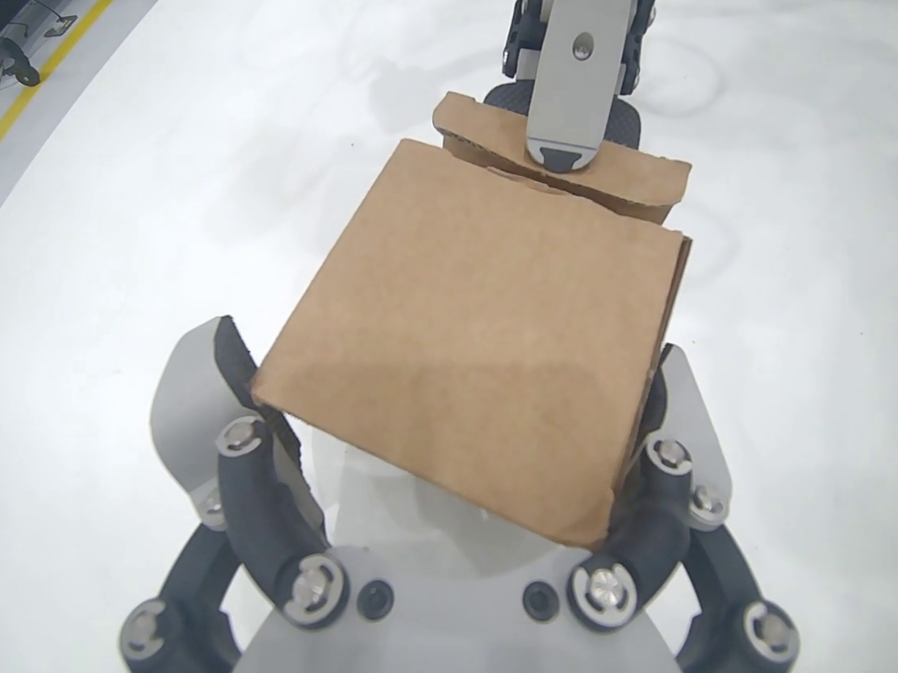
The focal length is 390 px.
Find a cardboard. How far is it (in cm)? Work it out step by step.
Pixel: (477, 332)
Opposite edges: (327, 257), (656, 364)
Apparent size = √((656 - 327)² + (364 - 257)²) = 346 px
Real size ≈ 8.5 cm
Depth = focal length · real size / apparent size = 390 · 8.5 / 346 = 9.6 cm
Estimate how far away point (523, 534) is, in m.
0.144
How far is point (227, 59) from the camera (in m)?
0.244
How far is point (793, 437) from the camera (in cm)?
15.4
